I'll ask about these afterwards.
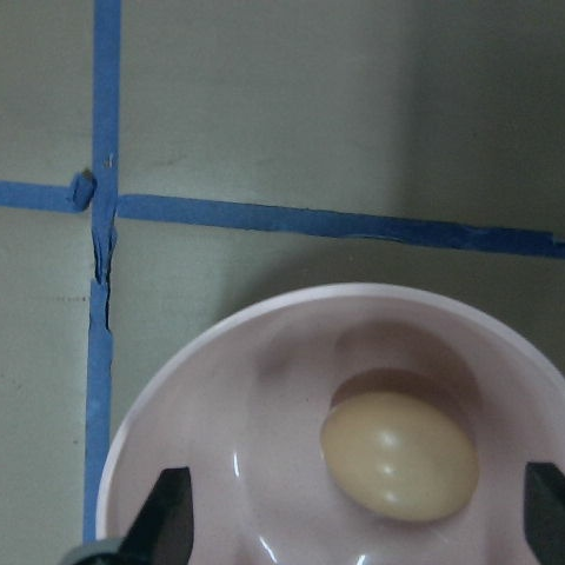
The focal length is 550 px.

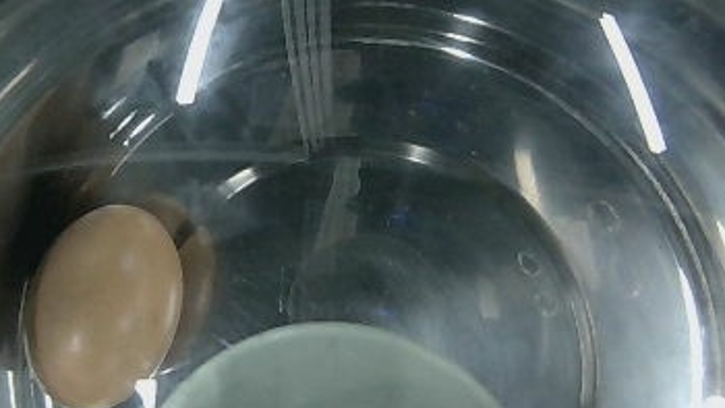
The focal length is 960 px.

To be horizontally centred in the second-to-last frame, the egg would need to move left.
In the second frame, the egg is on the left.
